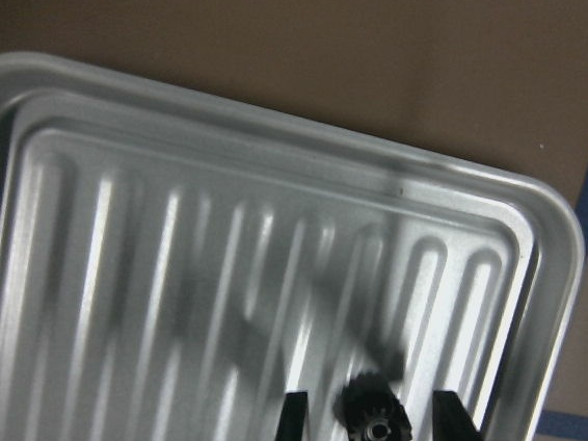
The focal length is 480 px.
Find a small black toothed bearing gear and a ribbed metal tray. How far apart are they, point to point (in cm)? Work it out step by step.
Small black toothed bearing gear: pixel (375, 416), depth ≈ 15.9 cm
Ribbed metal tray: pixel (213, 256), depth ≈ 15.6 cm
Offset in the image plane ≈ 7.4 cm
Depth offset = 15.9 - 15.6 = 0.3 cm
Distance = √(offset in the image plane² + depth offset²) = √(7.4² + 0.3²) = 7.4 cm
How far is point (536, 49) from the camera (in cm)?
16.0
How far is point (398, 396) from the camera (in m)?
0.173
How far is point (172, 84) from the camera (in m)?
0.148
